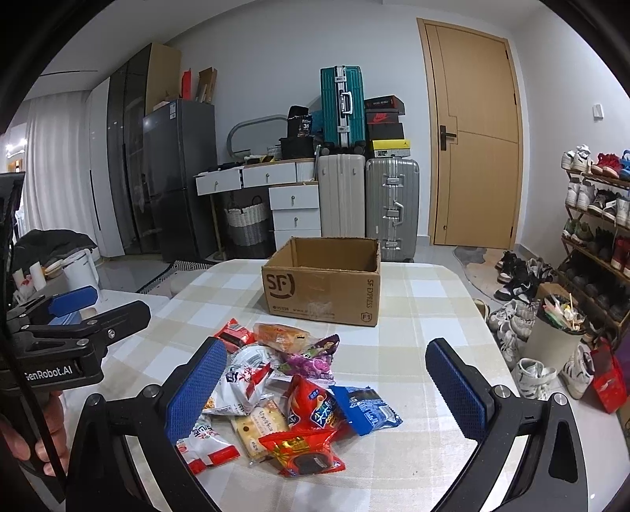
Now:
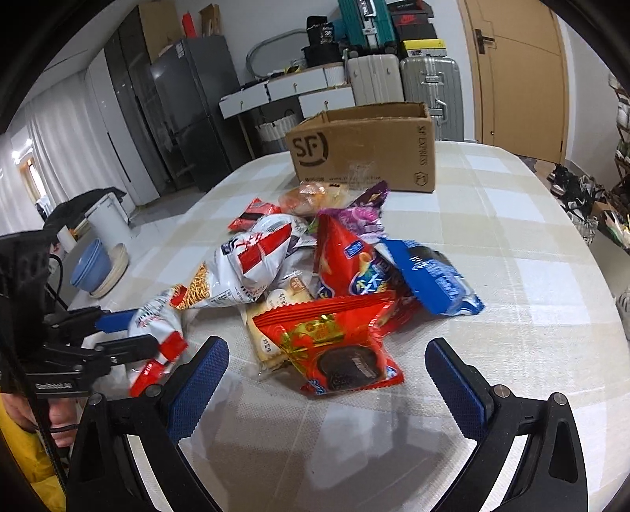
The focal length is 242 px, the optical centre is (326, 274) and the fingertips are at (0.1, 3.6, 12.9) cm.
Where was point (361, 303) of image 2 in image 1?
[319, 432]
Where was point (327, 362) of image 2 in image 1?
[299, 461]
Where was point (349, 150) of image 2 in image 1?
[312, 291]
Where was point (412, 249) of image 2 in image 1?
[351, 393]
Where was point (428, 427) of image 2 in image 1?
[357, 494]
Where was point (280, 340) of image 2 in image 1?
[272, 448]
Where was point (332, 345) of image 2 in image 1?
[302, 452]
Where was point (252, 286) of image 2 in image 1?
[248, 406]
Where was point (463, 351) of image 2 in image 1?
[383, 450]
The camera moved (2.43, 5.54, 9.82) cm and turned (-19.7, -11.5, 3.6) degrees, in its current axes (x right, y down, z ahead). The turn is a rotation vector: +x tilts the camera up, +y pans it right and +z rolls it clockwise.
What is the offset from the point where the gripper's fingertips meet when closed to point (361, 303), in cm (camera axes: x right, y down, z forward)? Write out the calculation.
Match in image 1: (319, 432)
Lens distortion: too large to triangulate
Depth by eye ≈ 11.9 cm
Right of the camera = (x − centre x) × depth / focal length = (361 − 326) × 11.9 / 242 = 1.7 cm
Down from the camera = (y − centre y) × depth / focal length = (303 − 274) × 11.9 / 242 = 1.4 cm
Offset = (right, down, depth) − fingertips = (1.7, 1.4, 11.9) − (0.1, 3.6, 12.9) = (1.6, -2.2, -1.0) cm
Would closing now pinch that exact spot? no
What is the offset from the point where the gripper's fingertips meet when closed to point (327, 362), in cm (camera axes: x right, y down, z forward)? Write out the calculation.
Match in image 1: (299, 461)
Lens distortion: too large to triangulate
Depth by eye ≈ 12.1 cm
Right of the camera ≈ 0.1 cm
Down from the camera ≈ 4.6 cm
Offset = (right, down, depth) − fingertips = (0.1, 4.6, 12.1) − (0.1, 3.6, 12.9) = (0.0, 1.0, -0.8) cm
Would closing now pinch that exact spot? yes
